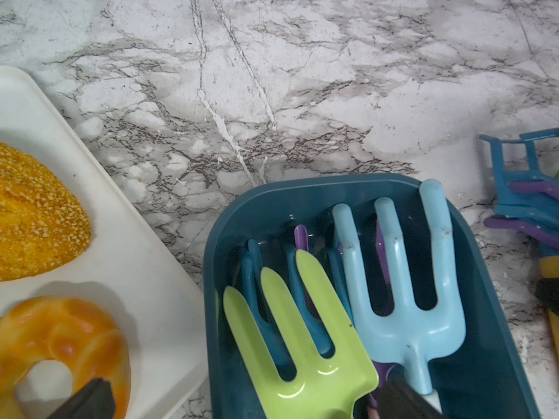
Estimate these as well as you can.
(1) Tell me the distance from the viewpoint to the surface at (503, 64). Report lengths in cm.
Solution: 34
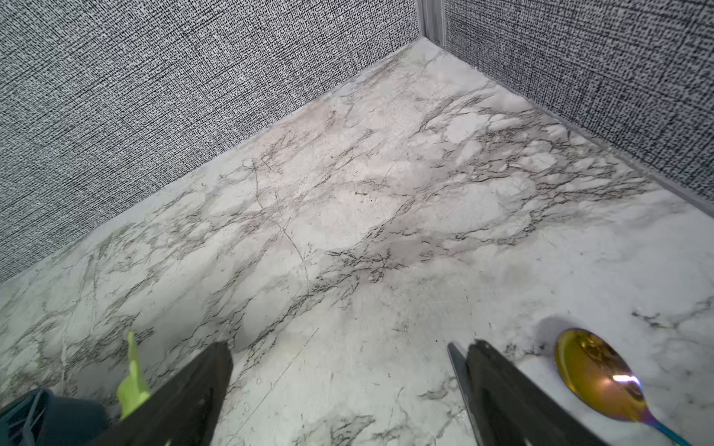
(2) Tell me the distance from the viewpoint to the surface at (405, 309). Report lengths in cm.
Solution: 24
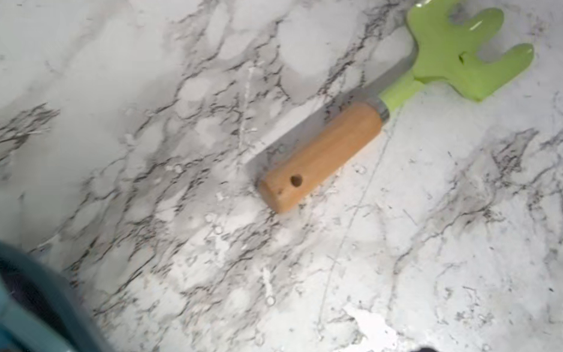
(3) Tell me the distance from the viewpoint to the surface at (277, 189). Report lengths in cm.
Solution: 22
